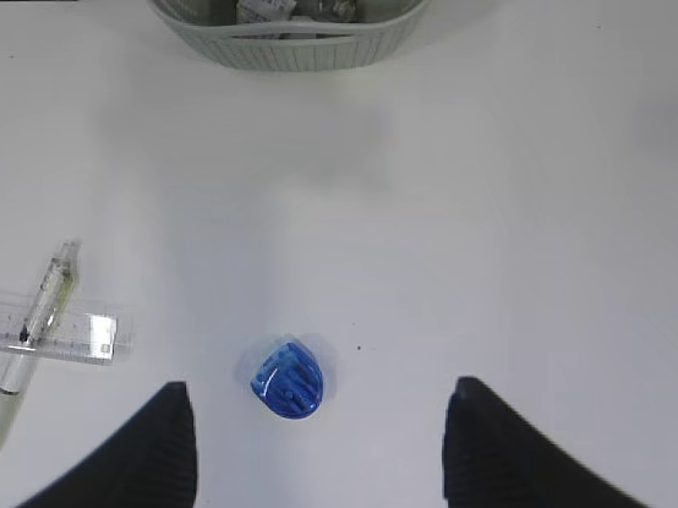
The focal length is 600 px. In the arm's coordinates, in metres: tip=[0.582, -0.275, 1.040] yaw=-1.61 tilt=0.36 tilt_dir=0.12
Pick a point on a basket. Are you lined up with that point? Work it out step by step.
Basket: at (359, 43)
Where the gripper would land: (332, 285)
Gap right in the picture ≈ 0.014 m
Gap up in the picture ≈ 0.125 m
Picture right, in the arm's axes = (cos(yaw), sin(yaw)) = (cos(-1.61), sin(-1.61)) = (-0.039, -0.999)
Picture up, in the arm's axes = (-sin(yaw), cos(yaw)) = (0.999, -0.039)
Move = gap right * picture right + gap up * picture up = 0.014 * (-0.039, -0.999) + 0.125 * (0.999, -0.039) = (0.124, -0.019) m
New position = tip + move = (0.582, -0.275) + (0.124, -0.019) = (0.706, -0.294) m
Length of the move = sqrt(0.124^2 + (-0.019)^2) = 0.125 m
Lined up (within 0.02 m)? 0.125 >= 0.02, so no
